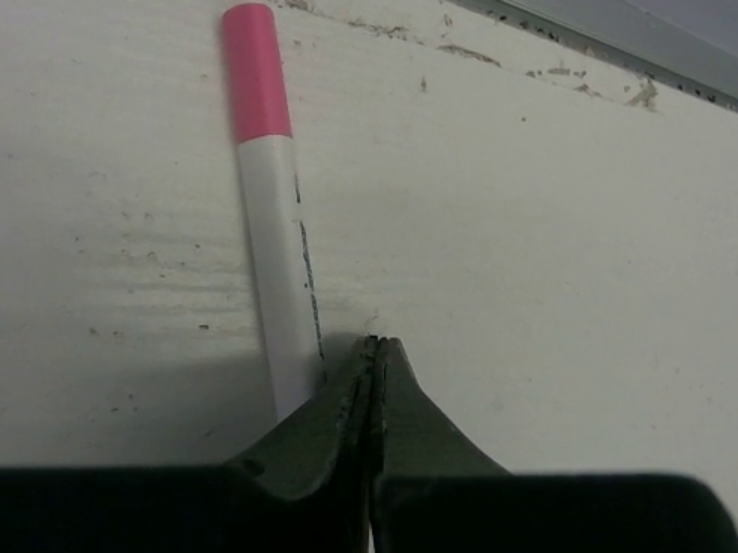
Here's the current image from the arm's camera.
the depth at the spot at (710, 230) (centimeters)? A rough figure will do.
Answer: approx. 23 centimeters
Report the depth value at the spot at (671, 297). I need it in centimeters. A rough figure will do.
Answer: approx. 22 centimeters
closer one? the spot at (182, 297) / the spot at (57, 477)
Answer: the spot at (57, 477)
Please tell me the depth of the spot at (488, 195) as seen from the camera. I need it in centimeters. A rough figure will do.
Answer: approx. 17 centimeters
